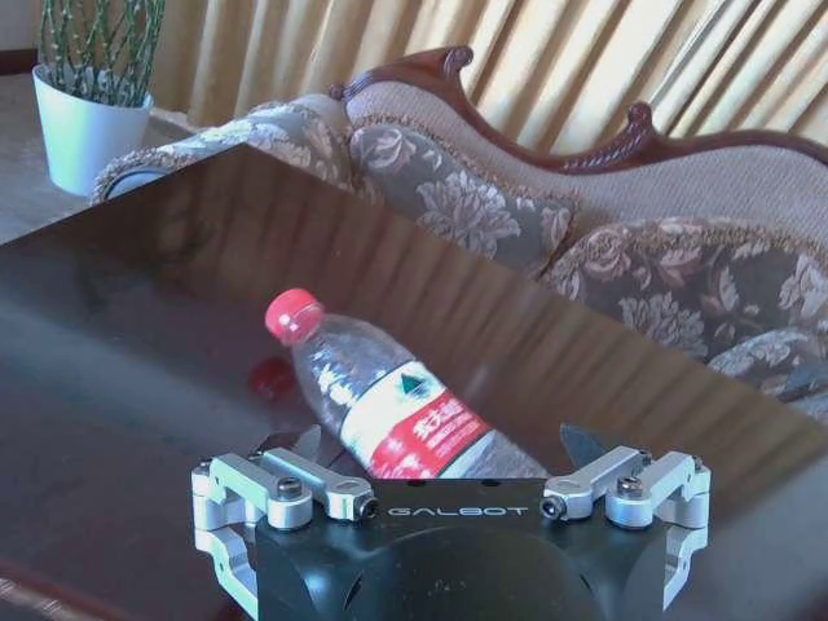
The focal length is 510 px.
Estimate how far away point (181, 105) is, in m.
2.306
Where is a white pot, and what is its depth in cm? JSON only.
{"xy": [84, 132], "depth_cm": 159.1}
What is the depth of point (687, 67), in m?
1.879
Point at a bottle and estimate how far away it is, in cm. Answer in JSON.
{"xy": [366, 387], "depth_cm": 26.3}
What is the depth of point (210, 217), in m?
0.427
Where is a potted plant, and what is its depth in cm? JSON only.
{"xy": [93, 71], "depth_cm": 162.2}
